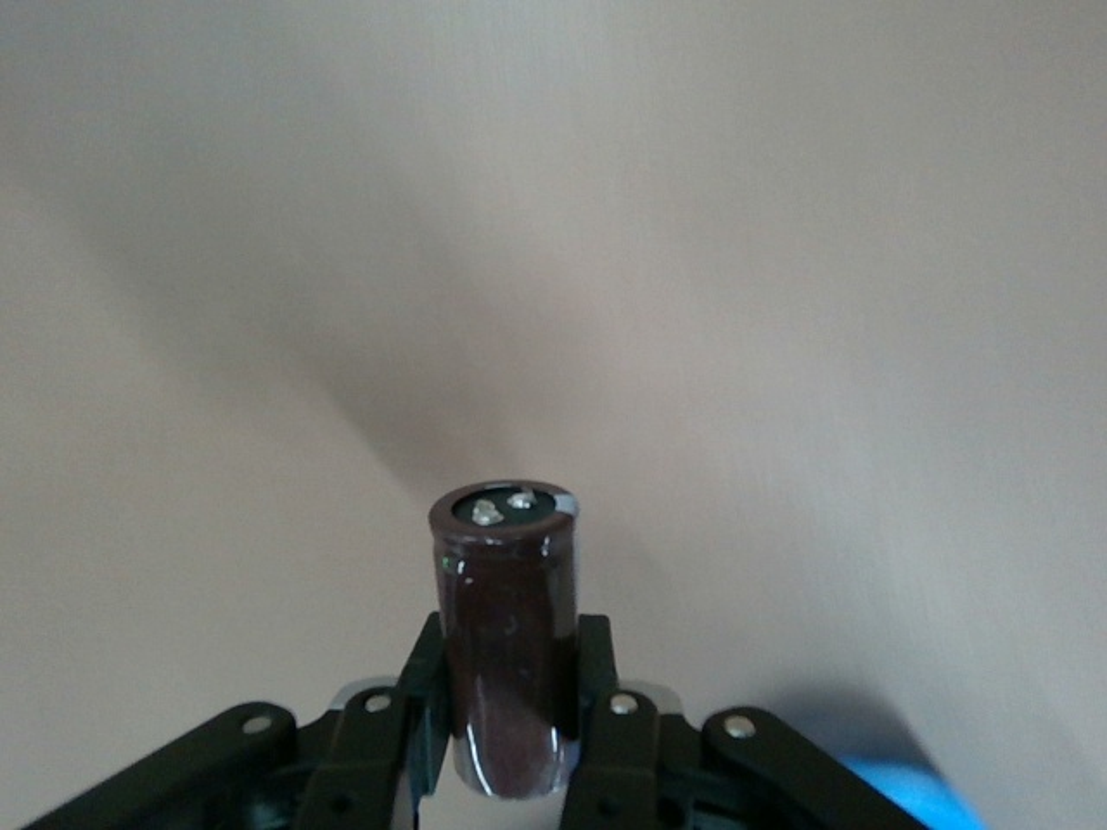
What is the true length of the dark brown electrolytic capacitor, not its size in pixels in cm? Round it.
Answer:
I make the dark brown electrolytic capacitor about 6 cm.
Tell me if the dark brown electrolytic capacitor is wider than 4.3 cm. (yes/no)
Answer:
No
